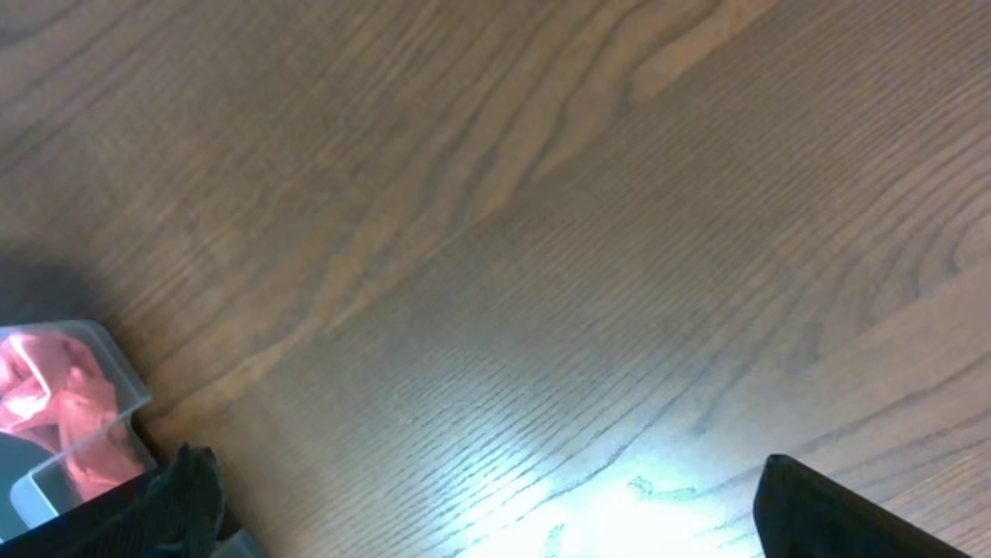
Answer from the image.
Find the left/right offset of the pink garment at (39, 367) relative to the tips of the gripper. Left 240mm.
How much does the wrist need to advance for the fingertips to be even with the pink garment? About 170mm.
